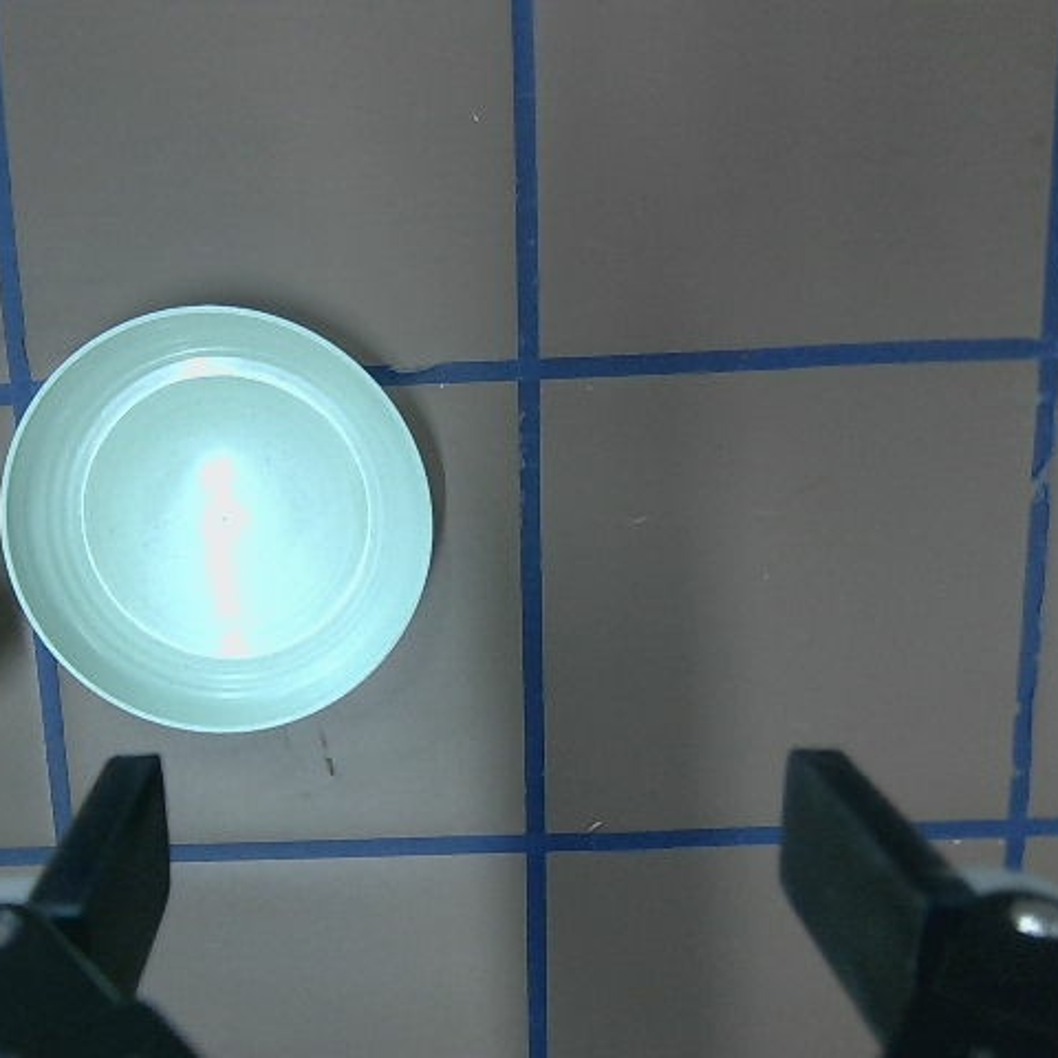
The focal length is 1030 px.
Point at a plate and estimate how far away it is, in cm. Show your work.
Position in the image: (217, 494)
Edge pixels: (1, 519), (430, 519)
Size in the image = 430 - 1 = 429 px
Real size: about 19.6 cm
Depth = focal length * real size / size in the image = 1030 * 19.6 / 429 = 47.1 cm
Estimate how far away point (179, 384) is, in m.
0.475
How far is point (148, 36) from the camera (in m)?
0.457
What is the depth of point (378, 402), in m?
0.460
